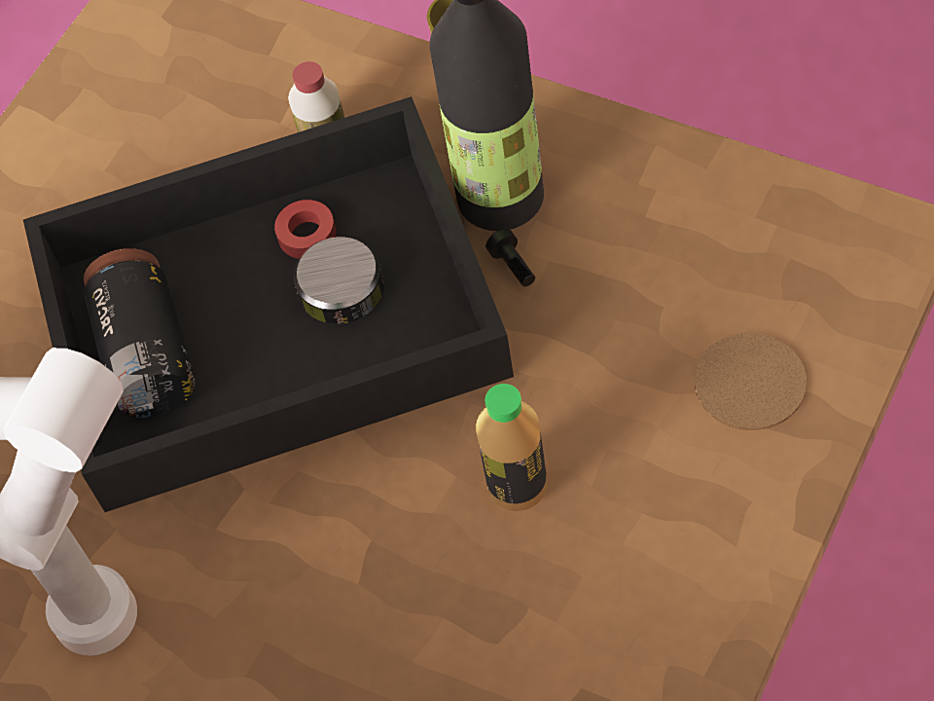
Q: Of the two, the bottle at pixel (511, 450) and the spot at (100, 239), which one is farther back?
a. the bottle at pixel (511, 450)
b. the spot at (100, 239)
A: b.
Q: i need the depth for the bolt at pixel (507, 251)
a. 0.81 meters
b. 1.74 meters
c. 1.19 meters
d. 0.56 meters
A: b.
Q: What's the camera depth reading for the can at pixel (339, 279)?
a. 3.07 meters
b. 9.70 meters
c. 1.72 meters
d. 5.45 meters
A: c.
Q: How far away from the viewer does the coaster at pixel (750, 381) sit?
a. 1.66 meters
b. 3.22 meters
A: a.
